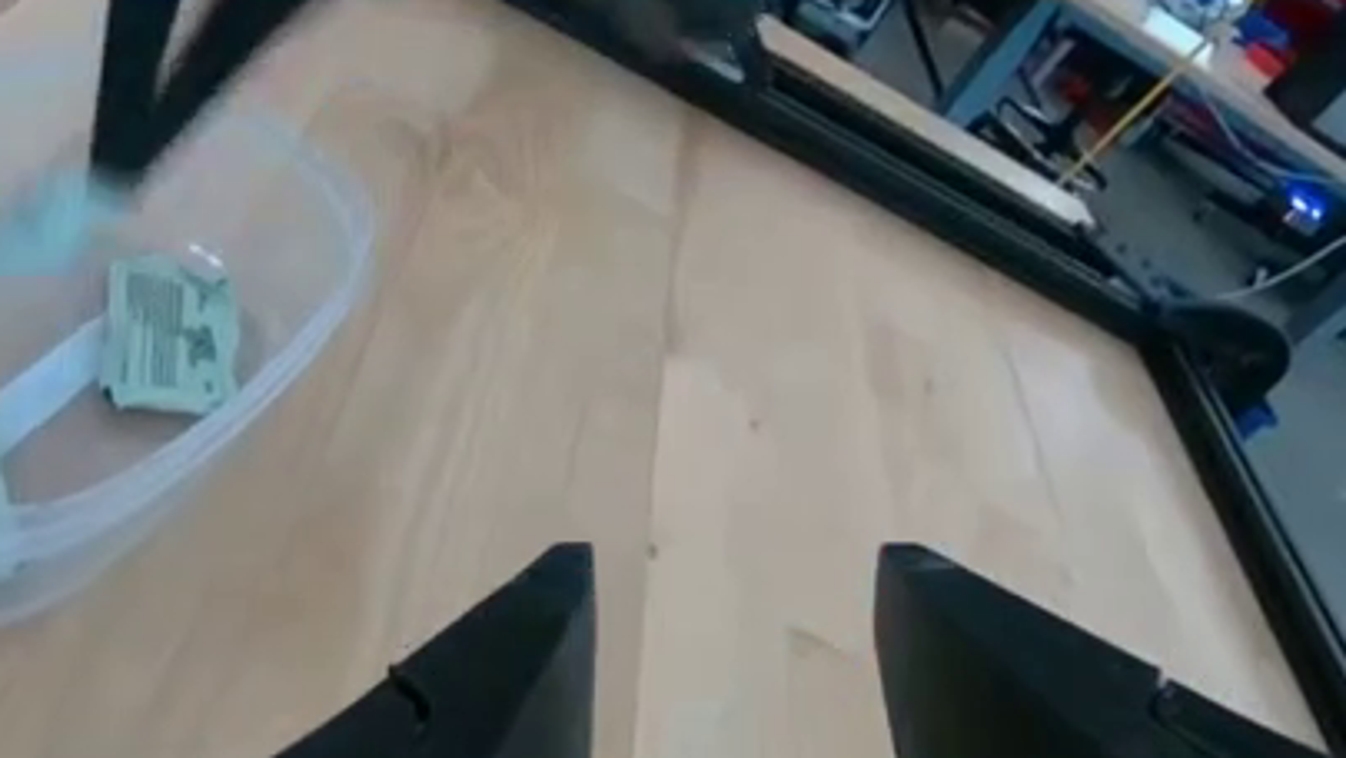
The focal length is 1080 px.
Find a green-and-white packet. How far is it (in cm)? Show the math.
Pixel: (167, 374)
Opposite edges: (107, 331), (236, 340)
Apparent size = √((236 − 107)² + (340 − 331)²) = 129 px
True size ≈ 3.0 cm
Distance = focal length × true size / apparent size = 1080 × 3.0 / 129 = 25.1 cm
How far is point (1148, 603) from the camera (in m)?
0.42
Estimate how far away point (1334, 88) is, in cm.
205.0
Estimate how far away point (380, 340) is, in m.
0.31
